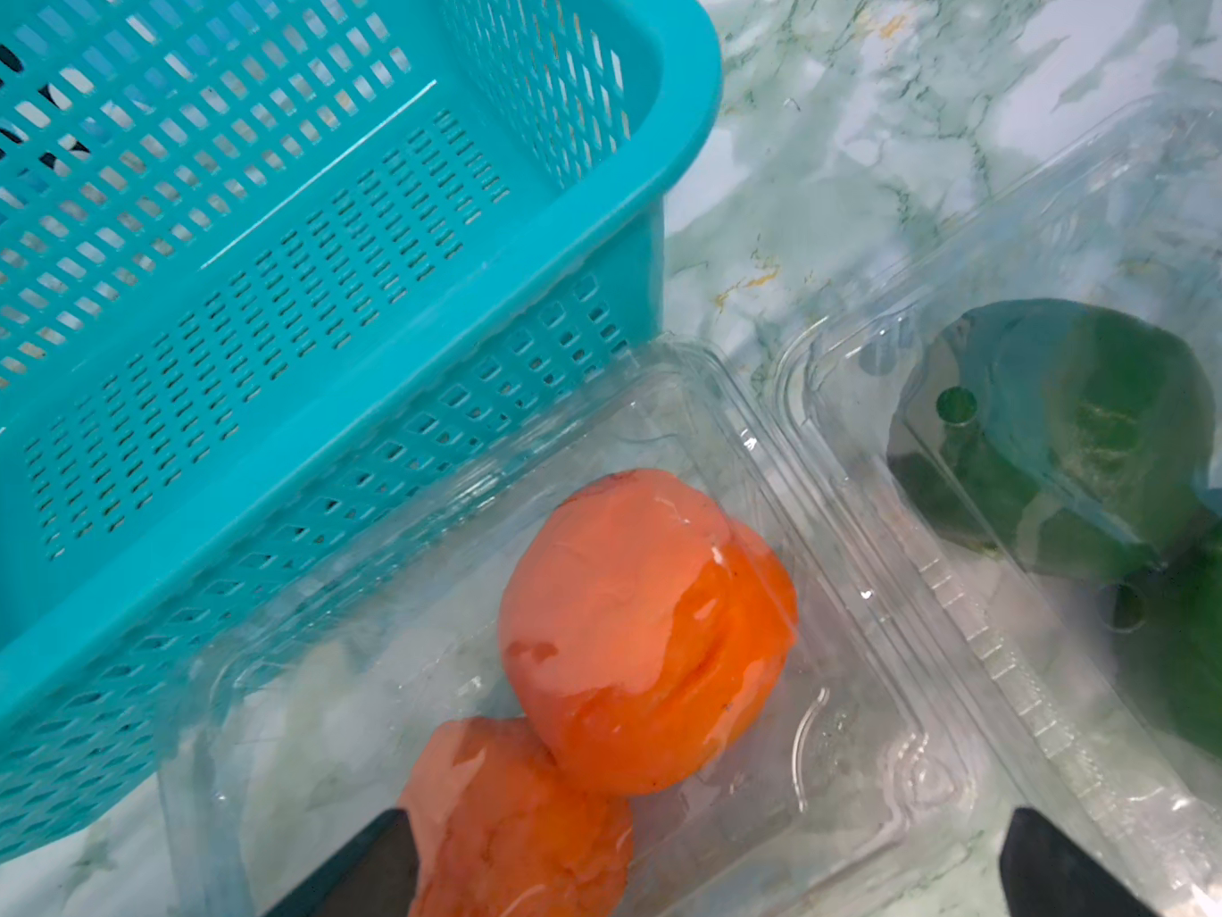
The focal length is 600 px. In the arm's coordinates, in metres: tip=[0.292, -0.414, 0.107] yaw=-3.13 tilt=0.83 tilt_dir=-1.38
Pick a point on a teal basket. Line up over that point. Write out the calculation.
Teal basket: at (217, 256)
Going straight down, the gripper lands at: (754, 789)
Offset right in the picture: about -0.255 m
Offset up in the picture: about 0.221 m
Picture right, in the arm's axes = (cos(yaw), sin(yaw)) = (cos(-3.13), sin(-3.13)) = (-1.000, -0.012)
Picture up, in the arm's axes = (-sin(yaw), cos(yaw)) = (0.012, -1.000)
Move = offset right * picture right + offset up * picture up = -0.255 * (-1.000, -0.012) + 0.221 * (0.012, -1.000) = (0.258, -0.218) m
Target = tip + move = (0.292, -0.414) + (0.258, -0.218) = (0.550, -0.632) m
Distance to move = sqrt(0.258^2 + (-0.218)^2) = 0.338 m
Lined up before the move (within 0.02 m)? 0.338 >= 0.02, so no
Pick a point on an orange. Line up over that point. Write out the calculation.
Orange: at (652, 598)
Going straight down, the gripper lands at: (754, 789)
Offset right in the picture: about -0.017 m
Offset up in the picture: about 0.043 m
Picture right, in the arm's axes = (cos(yaw), sin(yaw)) = (cos(-3.13), sin(-3.13)) = (-1.000, -0.012)
Picture up, in the arm's axes = (-sin(yaw), cos(yaw)) = (0.012, -1.000)
Move = offset right * picture right + offset up * picture up = -0.017 * (-1.000, -0.012) + 0.043 * (0.012, -1.000) = (0.018, -0.043) m
Target = tip + move = (0.292, -0.414) + (0.018, -0.043) = (0.310, -0.457) m
Distance to move = sqrt(0.018^2 + (-0.043)^2) = 0.047 m
Lined up before the move (within 0.02 m)? 0.047 >= 0.02, so no
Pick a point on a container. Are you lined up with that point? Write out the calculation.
Container: at (1199, 223)
Going straight down, the gripper lands at: (754, 789)
Offset right in the picture: about 0.156 m
Offset up in the picture: about 0.165 m
Picture right, in the arm's axes = (cos(yaw), sin(yaw)) = (cos(-3.13), sin(-3.13)) = (-1.000, -0.012)
Picture up, in the arm's axes = (-sin(yaw), cos(yaw)) = (0.012, -1.000)
Move = offset right * picture right + offset up * picture up = 0.156 * (-1.000, -0.012) + 0.165 * (0.012, -1.000) = (-0.154, -0.167) m
Target = tip + move = (0.292, -0.414) + (-0.154, -0.167) = (0.138, -0.581) m
Distance to move = sqrt((-0.154)^2 + (-0.167)^2) = 0.227 m
Lined up (within 0.02 m)? 0.227 >= 0.02, so no
